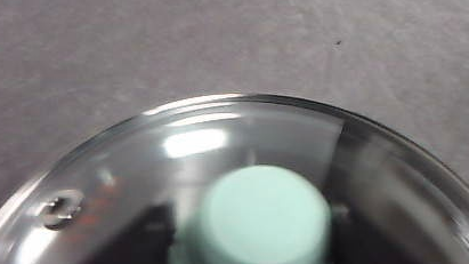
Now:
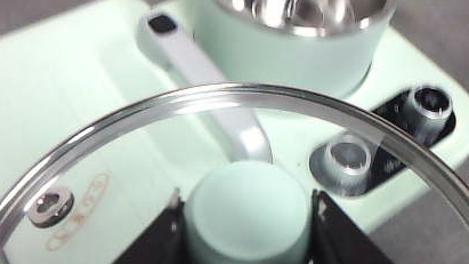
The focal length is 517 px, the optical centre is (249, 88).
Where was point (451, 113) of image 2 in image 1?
out of view
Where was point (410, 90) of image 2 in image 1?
out of view
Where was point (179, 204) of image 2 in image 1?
on the gripper
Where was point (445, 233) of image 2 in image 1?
out of view
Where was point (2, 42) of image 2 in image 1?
out of view
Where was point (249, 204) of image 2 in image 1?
moved
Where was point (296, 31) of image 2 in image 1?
out of view
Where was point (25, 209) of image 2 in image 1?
moved
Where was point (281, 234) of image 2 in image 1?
moved
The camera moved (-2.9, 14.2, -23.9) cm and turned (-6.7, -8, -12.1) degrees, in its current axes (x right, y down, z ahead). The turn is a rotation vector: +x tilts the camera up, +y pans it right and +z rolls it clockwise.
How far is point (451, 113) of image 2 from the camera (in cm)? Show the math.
In image 1: out of view, so can't triangulate
Depth by eye ≈ 41.0 cm
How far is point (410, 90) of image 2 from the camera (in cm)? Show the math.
In image 1: out of view, so can't triangulate
Depth by eye ≈ 41.9 cm
